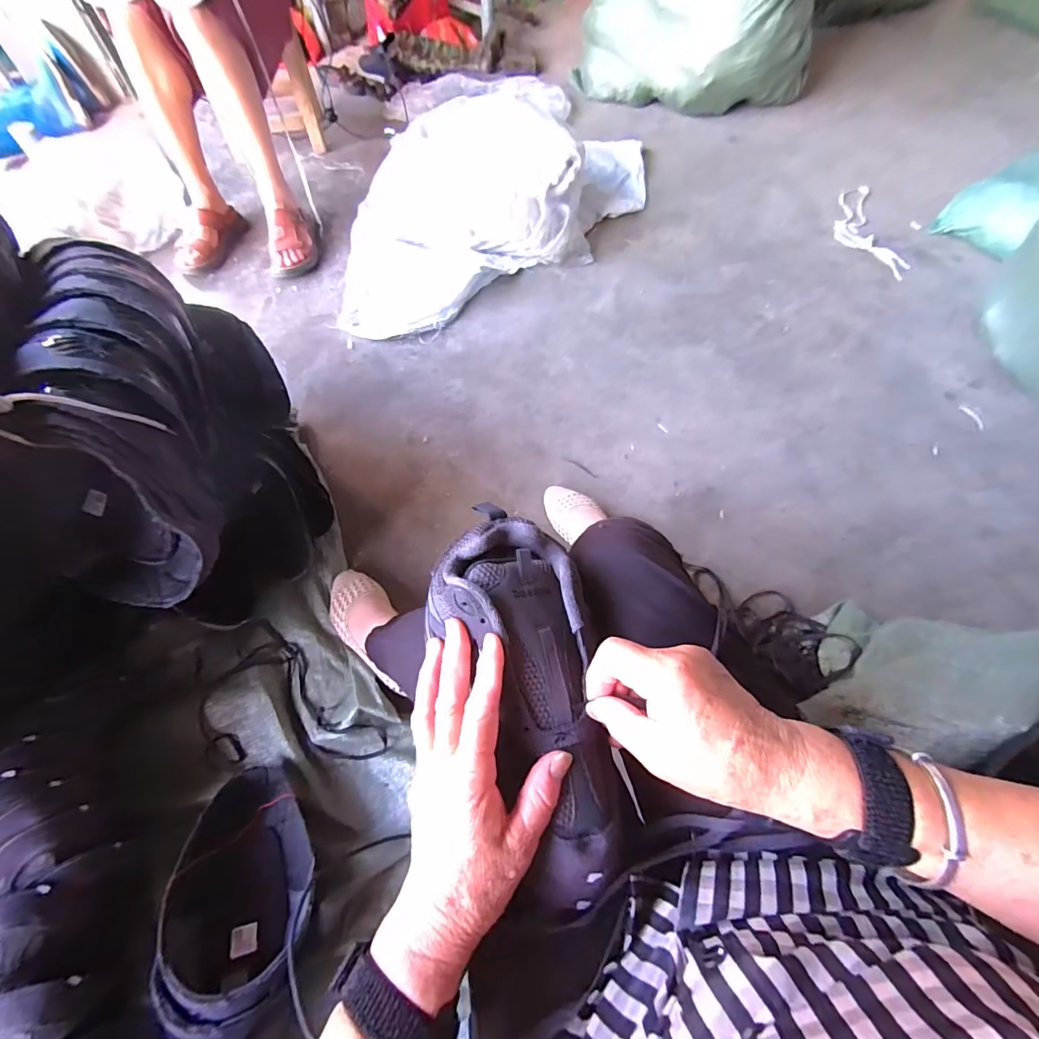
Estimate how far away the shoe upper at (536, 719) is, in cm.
31.6
